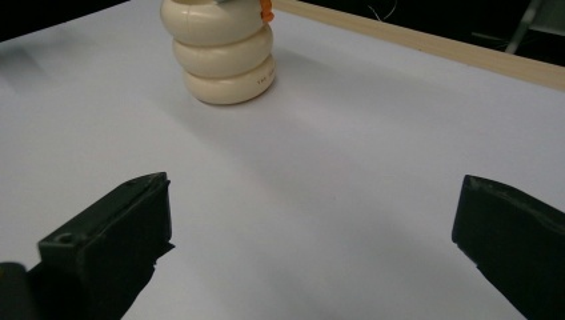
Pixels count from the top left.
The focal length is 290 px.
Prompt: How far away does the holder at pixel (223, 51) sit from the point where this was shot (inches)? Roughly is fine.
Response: approx. 10 inches

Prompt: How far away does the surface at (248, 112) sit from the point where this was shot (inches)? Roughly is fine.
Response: approx. 12 inches

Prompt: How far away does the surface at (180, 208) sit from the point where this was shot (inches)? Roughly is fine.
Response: approx. 9 inches

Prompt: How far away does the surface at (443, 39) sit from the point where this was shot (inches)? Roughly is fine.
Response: approx. 16 inches

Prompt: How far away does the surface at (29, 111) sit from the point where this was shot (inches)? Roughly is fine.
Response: approx. 13 inches

